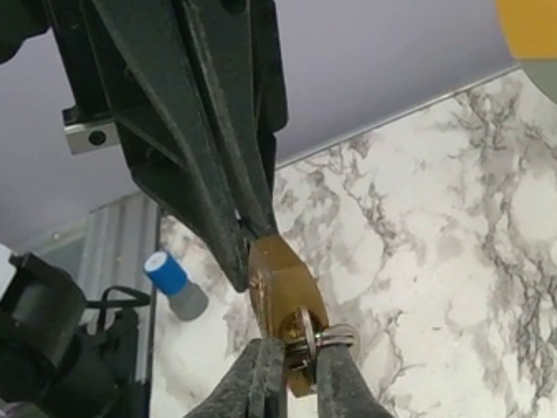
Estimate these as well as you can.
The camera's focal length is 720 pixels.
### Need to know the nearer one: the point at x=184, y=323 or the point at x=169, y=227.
point at x=184, y=323

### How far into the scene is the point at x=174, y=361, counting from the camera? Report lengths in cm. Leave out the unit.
61.4

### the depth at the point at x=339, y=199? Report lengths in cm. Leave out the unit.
67.5

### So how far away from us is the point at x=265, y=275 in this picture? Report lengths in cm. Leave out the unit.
15.4

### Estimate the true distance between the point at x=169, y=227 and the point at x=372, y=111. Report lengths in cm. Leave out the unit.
25.3

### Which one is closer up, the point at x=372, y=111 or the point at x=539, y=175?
point at x=539, y=175

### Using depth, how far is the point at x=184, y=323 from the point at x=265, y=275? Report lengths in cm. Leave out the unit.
50.6

